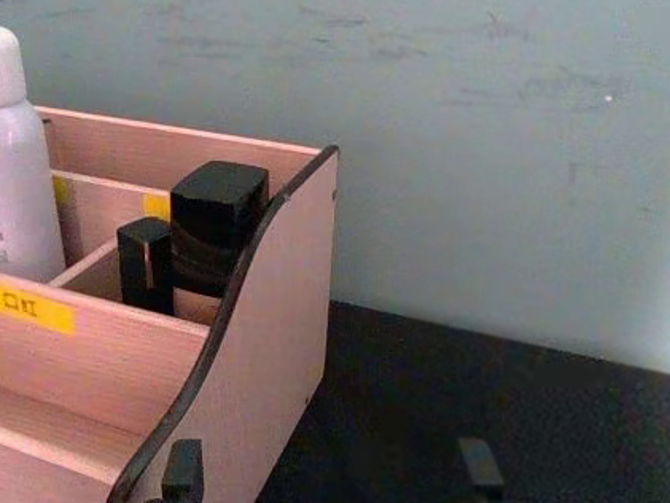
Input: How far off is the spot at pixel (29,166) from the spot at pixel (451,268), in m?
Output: ~0.264 meters
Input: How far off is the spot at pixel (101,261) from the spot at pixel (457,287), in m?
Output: ~0.237 meters
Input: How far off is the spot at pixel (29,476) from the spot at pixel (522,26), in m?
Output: ~0.312 meters
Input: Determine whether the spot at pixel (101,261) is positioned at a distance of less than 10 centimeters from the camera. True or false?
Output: false
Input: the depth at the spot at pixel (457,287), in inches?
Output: ~16.5 inches
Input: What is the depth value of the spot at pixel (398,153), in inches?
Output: ~15.4 inches
